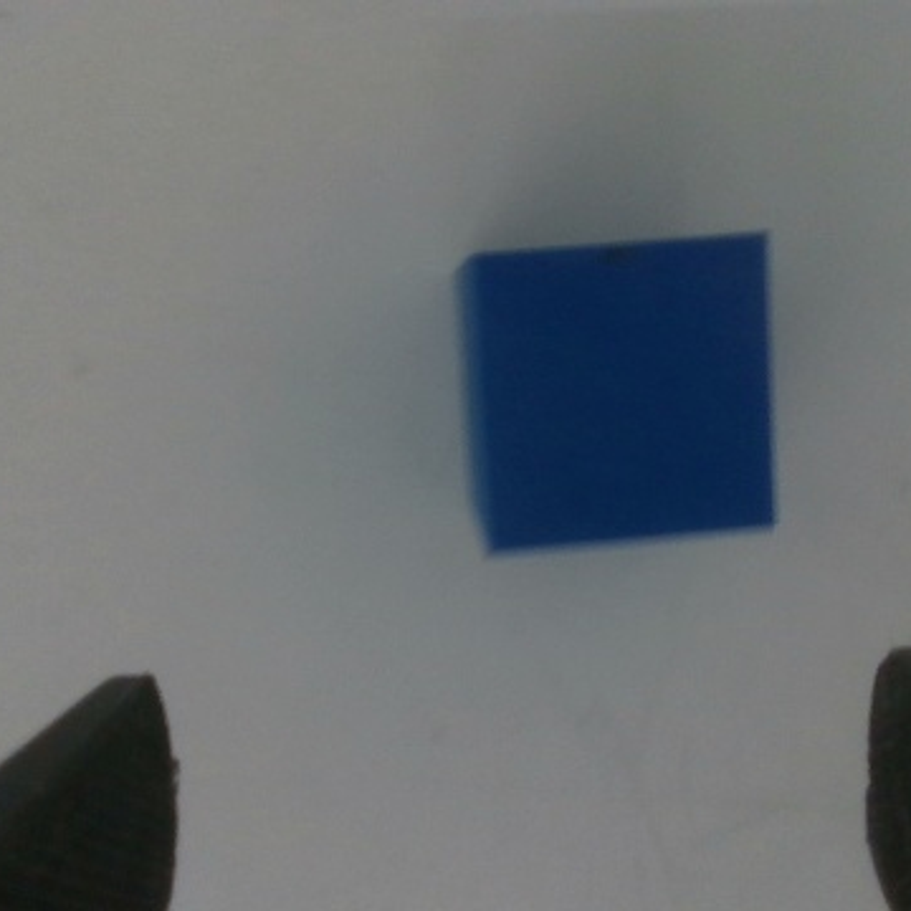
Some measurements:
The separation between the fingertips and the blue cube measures 0.085m.
